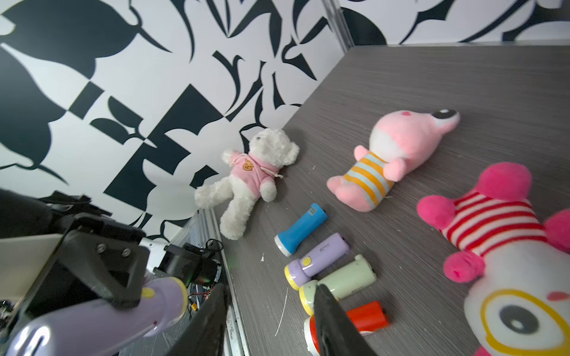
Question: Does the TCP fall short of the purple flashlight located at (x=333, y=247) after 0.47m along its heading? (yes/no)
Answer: No

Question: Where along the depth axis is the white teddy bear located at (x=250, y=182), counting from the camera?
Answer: 0.54m

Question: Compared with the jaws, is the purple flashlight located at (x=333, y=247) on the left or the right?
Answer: Right

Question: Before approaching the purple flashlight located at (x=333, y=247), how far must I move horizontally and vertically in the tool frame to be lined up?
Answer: 0.10m to the right; 0.16m down

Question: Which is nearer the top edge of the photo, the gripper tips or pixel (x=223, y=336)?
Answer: The gripper tips

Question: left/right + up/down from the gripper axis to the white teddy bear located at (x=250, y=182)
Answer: 0.07m to the left; 0.16m down

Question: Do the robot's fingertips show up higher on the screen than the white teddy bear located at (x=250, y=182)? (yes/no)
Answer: No

